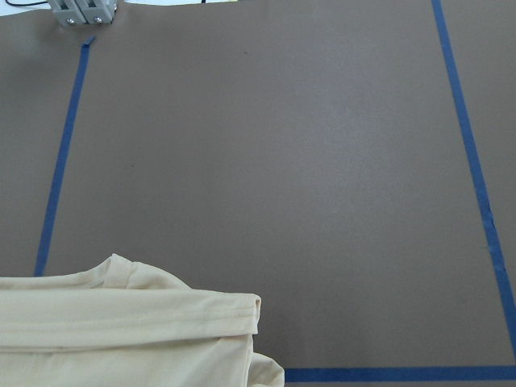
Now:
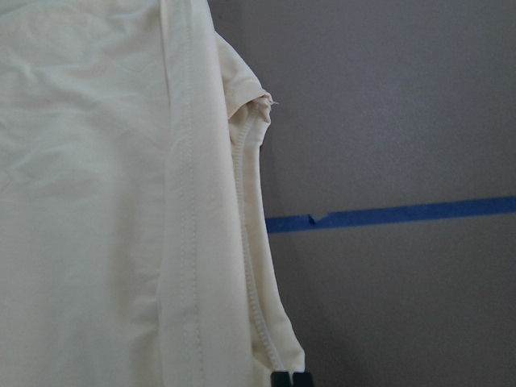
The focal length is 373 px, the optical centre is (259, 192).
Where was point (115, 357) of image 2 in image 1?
out of view
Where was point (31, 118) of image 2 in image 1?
out of view
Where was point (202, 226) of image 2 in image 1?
out of view
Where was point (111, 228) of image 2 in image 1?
out of view
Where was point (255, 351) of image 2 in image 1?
out of view
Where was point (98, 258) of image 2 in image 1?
out of view
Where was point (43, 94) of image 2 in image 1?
out of view
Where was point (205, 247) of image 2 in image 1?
out of view
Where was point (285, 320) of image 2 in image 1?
out of view
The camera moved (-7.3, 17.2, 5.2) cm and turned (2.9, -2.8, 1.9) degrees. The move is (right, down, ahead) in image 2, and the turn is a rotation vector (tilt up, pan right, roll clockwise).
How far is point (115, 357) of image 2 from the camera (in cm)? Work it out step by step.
In image 1: out of view, so can't triangulate
Depth ≈ 21.0 cm
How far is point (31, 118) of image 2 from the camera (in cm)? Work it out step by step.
In image 1: out of view, so can't triangulate
Depth ≈ 28.7 cm
